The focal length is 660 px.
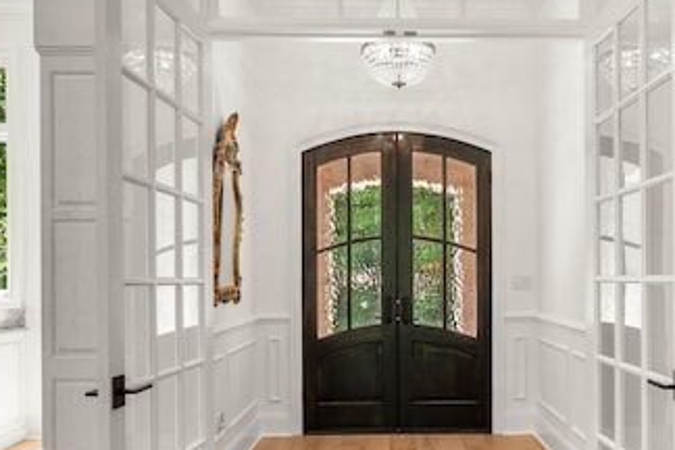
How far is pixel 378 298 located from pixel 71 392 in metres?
2.66

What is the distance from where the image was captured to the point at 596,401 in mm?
2607

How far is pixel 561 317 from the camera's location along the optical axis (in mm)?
4433

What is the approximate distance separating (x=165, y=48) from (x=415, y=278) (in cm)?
314

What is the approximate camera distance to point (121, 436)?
2.07 m

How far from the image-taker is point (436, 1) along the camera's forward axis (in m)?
3.11

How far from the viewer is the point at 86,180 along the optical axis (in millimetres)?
3180

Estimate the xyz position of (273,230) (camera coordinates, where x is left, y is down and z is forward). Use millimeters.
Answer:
(486, 56, 5351)

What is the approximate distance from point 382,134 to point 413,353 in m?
1.78

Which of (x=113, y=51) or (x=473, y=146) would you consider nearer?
(x=113, y=51)

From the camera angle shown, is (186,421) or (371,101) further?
(371,101)

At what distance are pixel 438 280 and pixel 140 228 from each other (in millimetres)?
3269

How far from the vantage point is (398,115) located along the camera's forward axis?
17.5 feet

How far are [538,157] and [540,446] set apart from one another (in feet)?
7.36

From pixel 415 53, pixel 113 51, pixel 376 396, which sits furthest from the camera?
pixel 376 396

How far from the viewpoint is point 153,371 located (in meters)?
2.34

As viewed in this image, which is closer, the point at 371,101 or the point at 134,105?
the point at 134,105

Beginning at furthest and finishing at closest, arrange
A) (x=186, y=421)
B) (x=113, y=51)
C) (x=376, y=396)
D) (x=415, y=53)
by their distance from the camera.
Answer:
1. (x=376, y=396)
2. (x=415, y=53)
3. (x=186, y=421)
4. (x=113, y=51)

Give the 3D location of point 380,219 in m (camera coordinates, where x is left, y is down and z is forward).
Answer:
(-0.36, -0.03, 5.32)

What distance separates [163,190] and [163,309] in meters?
0.43

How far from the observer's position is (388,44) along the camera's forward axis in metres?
4.38

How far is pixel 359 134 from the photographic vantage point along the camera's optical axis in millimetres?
5384

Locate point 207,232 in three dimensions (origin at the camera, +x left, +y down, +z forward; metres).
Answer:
(0.56, 0.04, 3.01)
